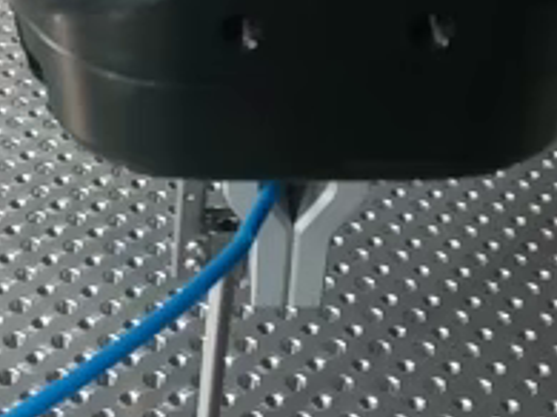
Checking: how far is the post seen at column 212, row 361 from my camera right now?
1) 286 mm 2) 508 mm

1

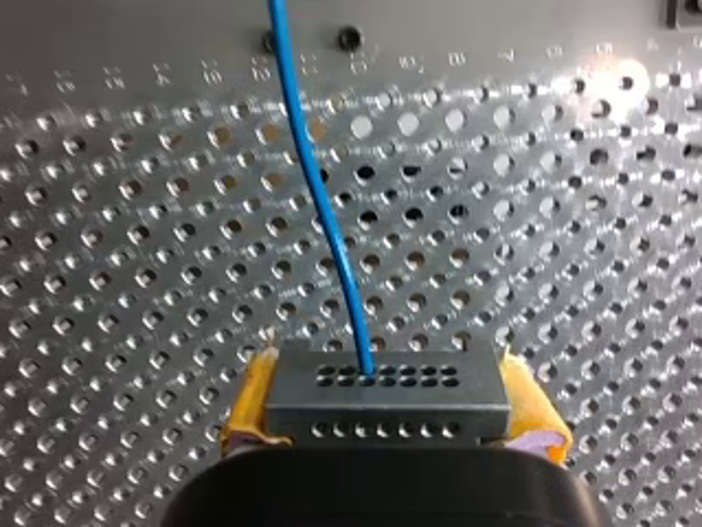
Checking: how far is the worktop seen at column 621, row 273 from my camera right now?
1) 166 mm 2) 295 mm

2

